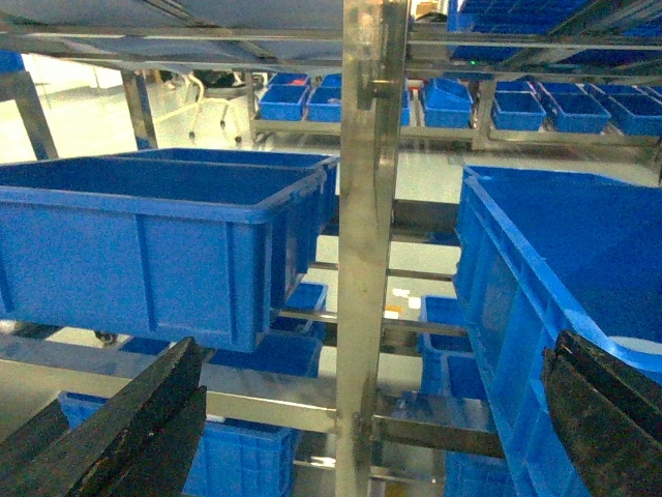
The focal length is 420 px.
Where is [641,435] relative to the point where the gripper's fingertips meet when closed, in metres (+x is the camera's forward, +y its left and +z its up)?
(-0.029, -0.043, -0.008)

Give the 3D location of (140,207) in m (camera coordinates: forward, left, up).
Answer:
(0.426, 0.205, 0.052)

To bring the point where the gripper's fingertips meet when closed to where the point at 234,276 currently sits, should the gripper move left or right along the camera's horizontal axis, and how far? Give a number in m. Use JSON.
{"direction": "left", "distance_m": 0.122}

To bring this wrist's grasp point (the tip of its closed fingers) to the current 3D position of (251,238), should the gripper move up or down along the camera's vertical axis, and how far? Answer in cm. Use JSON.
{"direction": "up", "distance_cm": 4.3}

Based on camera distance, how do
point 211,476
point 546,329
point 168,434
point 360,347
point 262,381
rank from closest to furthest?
point 168,434 < point 546,329 < point 360,347 < point 262,381 < point 211,476

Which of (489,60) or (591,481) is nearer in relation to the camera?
(591,481)

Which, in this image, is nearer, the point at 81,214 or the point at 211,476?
the point at 81,214

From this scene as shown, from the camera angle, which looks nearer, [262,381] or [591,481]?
[591,481]

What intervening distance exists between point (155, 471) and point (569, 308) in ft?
0.85

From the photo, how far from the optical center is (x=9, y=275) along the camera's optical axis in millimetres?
495

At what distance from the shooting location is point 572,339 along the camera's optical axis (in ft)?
0.30

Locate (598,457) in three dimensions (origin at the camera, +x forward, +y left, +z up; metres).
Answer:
(0.082, -0.051, -0.039)

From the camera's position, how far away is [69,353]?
48.1cm

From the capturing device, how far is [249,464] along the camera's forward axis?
0.69 metres

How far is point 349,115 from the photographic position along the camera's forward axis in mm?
280

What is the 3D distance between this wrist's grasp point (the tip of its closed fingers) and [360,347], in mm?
275

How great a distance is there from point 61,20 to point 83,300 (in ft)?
1.13

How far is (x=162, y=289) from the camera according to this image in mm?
464

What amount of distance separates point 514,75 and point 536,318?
26.99 inches

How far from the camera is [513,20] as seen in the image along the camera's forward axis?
1.820 ft

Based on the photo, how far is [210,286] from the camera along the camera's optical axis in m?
0.45

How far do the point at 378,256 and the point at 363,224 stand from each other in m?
0.03

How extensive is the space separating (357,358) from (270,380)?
12.1 centimetres

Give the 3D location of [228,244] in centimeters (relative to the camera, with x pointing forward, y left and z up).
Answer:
(42.6, 11.5, 1.4)

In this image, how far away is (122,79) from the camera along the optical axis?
3.390ft

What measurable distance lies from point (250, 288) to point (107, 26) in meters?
0.39

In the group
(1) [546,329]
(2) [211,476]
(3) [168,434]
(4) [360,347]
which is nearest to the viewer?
(3) [168,434]
